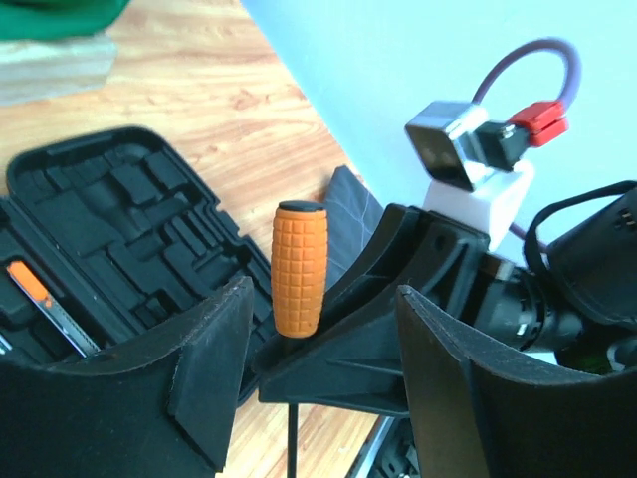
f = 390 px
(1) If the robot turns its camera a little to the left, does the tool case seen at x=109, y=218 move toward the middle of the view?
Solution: yes
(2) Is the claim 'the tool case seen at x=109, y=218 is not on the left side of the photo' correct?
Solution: no
